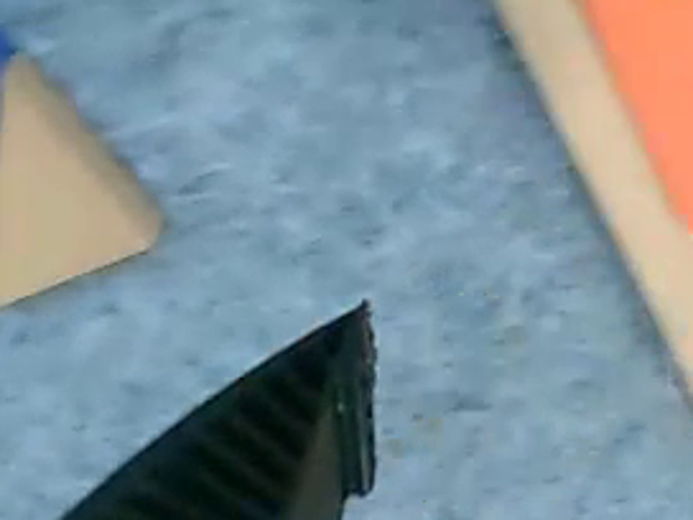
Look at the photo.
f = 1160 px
The surface at (597, 8) lies at roughly 14.6 centimeters from the camera.
Between the surface at (230, 495) and the surface at (393, 368), the more distant from the lens is the surface at (393, 368).
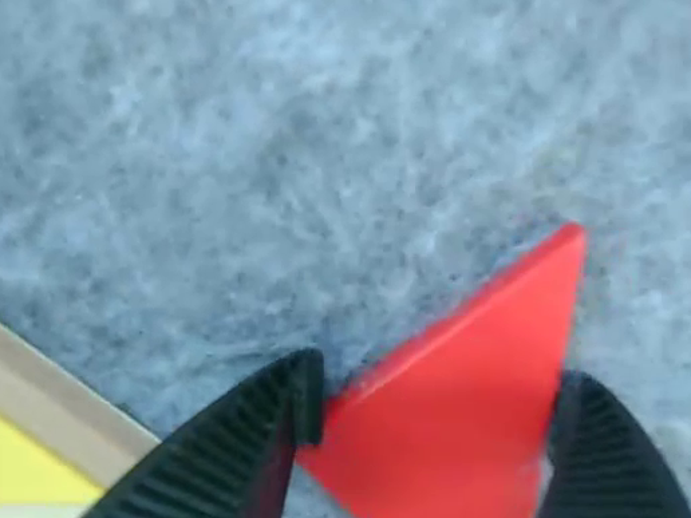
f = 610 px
The surface at (209, 493) lies at roughly 8.7 centimeters from the camera.
Between the surface at (611, 123) and the surface at (90, 344), the more distant from the lens is the surface at (90, 344).
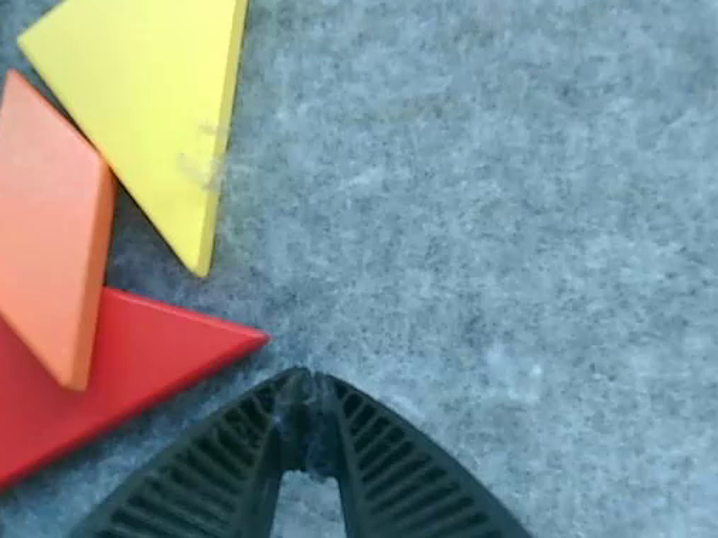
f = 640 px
The surface at (40, 41) lies at roughly 15.3 centimeters from the camera.
Between the surface at (455, 537) and the surface at (469, 449), the more distant from the lens is the surface at (469, 449).
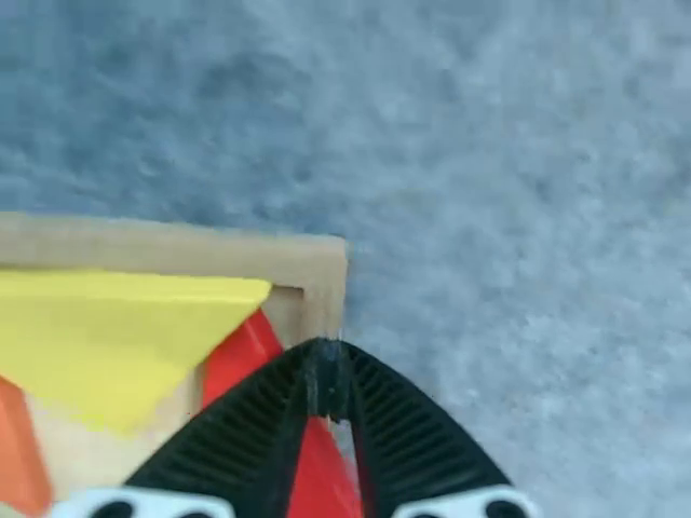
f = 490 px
The surface at (408, 499) lies at roughly 7.9 centimeters from the camera.
Between the surface at (198, 423) and the surface at (71, 232), the more distant from the lens is the surface at (71, 232).
